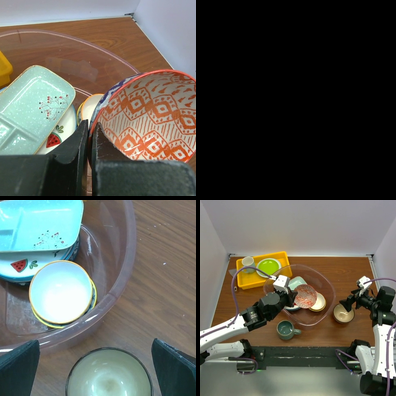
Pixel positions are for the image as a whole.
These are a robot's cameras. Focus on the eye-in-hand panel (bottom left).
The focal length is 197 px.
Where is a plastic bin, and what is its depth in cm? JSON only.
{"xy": [128, 258], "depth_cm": 25.7}
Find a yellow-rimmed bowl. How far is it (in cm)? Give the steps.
Position in the image: (61, 291)
Edge pixels: (32, 311), (87, 274)
Span in the image = sqrt((87 - 32)**2 + (311 - 274)**2) = 66 px
Physical span ~ 11.4 cm
Distance = focal length * physical span / span in the image = 197 * 11.4 / 66 = 34.0 cm
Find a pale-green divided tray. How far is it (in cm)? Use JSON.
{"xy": [30, 225], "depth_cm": 41.1}
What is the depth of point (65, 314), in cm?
33.6
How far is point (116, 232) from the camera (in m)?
0.351
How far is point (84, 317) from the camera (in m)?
0.228
